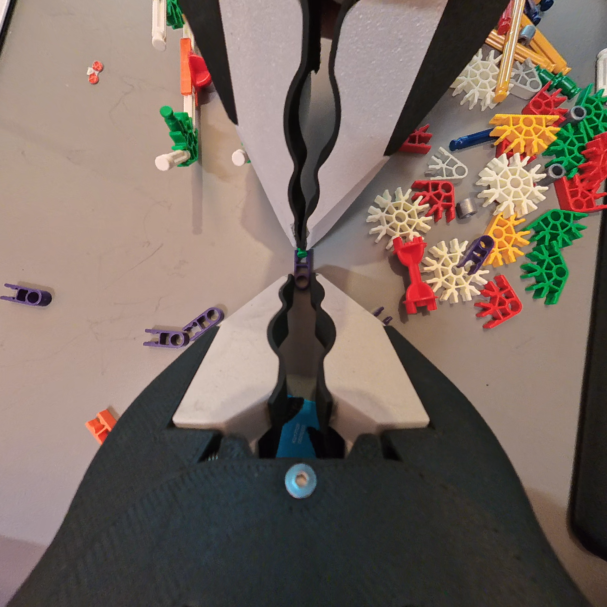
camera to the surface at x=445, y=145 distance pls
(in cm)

Approx. 16.2 cm.

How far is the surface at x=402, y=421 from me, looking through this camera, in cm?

Approx. 6.4 cm.

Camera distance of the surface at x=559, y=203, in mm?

Approx. 158 mm.

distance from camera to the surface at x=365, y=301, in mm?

Approx. 153 mm.

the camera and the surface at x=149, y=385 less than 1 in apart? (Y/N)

N.

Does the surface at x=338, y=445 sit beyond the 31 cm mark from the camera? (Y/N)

N.

